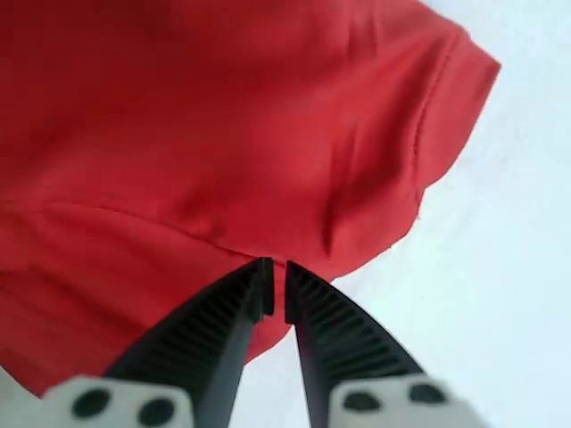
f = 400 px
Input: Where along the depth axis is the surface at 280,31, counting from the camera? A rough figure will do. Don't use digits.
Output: fifteen centimetres
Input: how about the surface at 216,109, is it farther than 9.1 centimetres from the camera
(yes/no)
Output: yes
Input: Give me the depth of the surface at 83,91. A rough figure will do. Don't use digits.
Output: fifteen centimetres
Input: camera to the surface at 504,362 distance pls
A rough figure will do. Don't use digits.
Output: twenty centimetres
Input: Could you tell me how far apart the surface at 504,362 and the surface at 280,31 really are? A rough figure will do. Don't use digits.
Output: eighteen centimetres
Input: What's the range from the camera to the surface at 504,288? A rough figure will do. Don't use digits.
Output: nineteen centimetres
